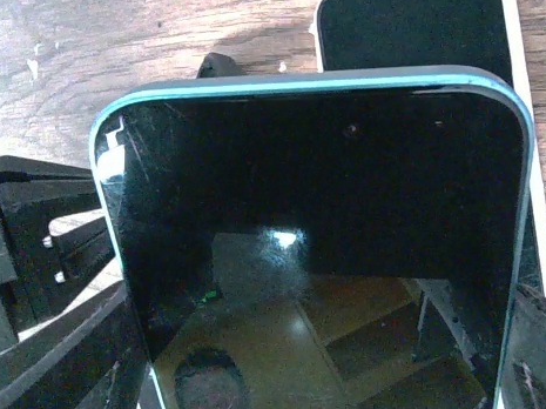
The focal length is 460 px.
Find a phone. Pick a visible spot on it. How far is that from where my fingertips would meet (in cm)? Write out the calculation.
Where the fingertips would meet: at (322, 311), depth ≈ 9.5 cm
Phone: at (315, 228), depth ≈ 8.0 cm
Ahead = object depth - fingertip depth = 8.0 - 9.5 = -1.5 cm
Right of the fingertips ≈ -0.1 cm
Down from the fingertips ≈ -2.0 cm
Total distance = sqrt(ahead^2 + right^2 + down^2) = sqrt((-1.5)^2 + (-0.1)^2 + (-2.0)^2) = 2.5 cm
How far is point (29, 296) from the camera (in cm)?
19.4
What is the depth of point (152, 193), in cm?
8.0
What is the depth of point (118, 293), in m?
0.085
